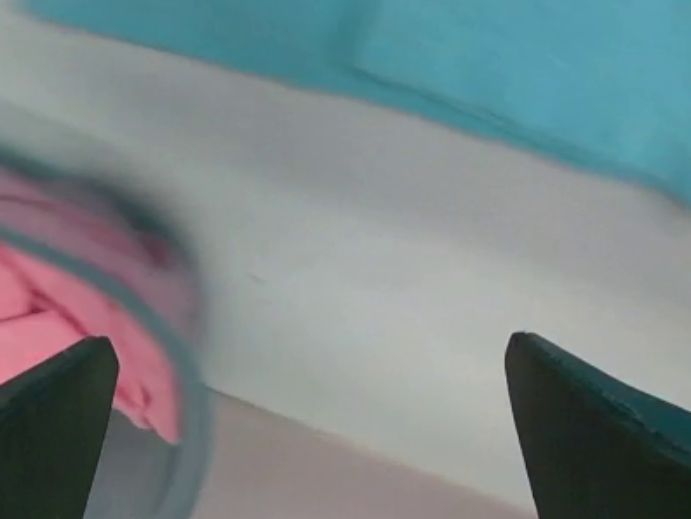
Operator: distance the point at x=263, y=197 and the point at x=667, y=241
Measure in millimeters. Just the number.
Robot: 161
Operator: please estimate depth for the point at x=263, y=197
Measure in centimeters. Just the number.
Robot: 28.9
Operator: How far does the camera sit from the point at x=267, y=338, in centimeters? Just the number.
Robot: 35.1
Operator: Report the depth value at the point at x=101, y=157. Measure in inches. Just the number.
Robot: 11.5
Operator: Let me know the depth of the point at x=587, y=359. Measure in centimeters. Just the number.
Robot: 31.6
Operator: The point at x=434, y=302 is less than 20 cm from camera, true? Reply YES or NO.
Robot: NO.
